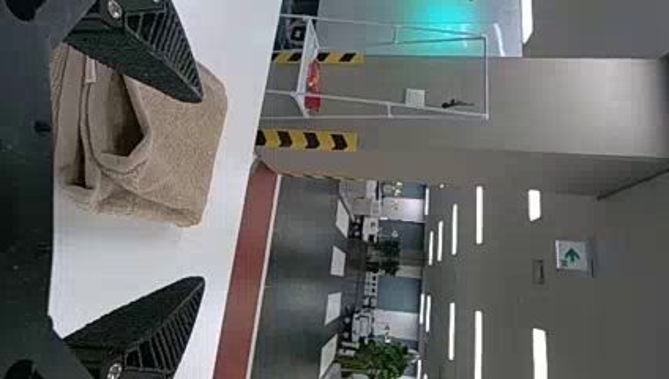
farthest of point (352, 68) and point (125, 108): point (352, 68)
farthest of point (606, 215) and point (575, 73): point (606, 215)
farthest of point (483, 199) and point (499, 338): point (483, 199)
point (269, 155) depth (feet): 8.8
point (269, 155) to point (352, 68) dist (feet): 3.0
